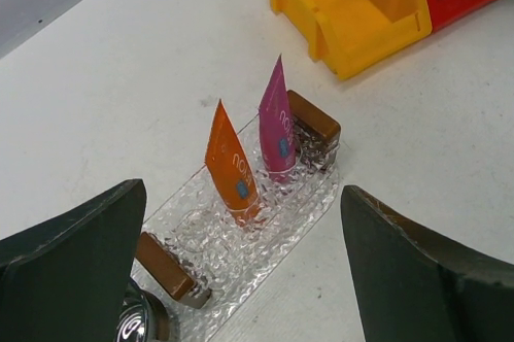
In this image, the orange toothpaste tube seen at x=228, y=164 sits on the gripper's left.
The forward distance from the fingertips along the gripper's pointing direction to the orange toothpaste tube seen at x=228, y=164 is 0.083 m.
